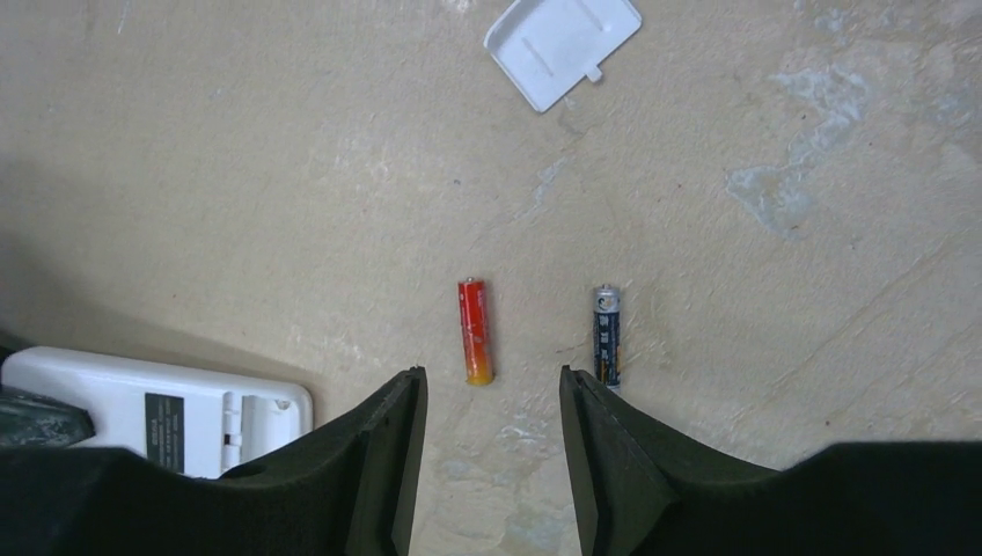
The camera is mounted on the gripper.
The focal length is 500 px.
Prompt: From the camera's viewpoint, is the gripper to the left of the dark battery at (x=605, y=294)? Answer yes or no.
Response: Yes

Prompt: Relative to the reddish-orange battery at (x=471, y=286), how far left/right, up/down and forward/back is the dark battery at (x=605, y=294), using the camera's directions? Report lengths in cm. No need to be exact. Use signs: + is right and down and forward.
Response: (5, 0, -1)

